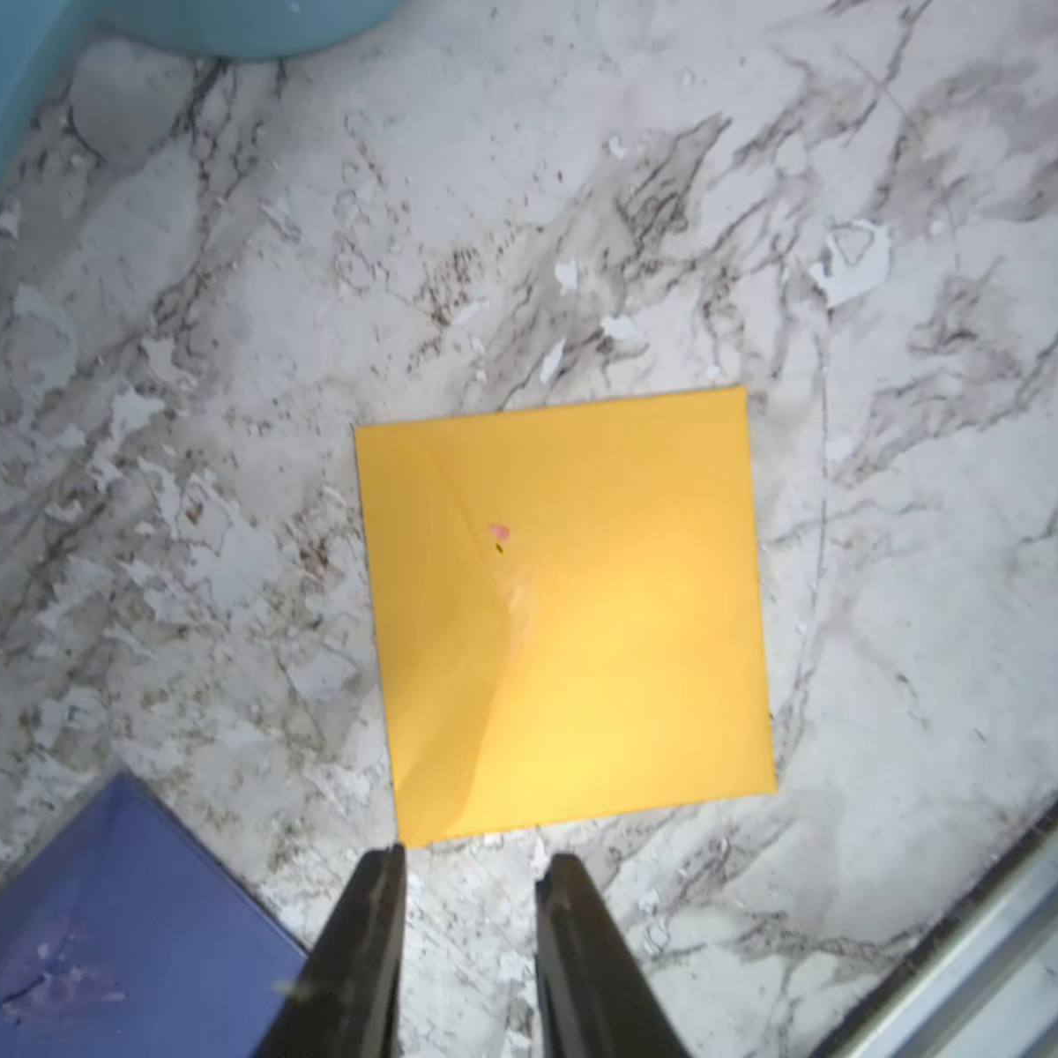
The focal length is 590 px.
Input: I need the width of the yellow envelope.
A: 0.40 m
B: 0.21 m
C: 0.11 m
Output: C
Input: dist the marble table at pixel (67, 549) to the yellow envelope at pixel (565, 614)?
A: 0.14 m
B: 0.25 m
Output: A
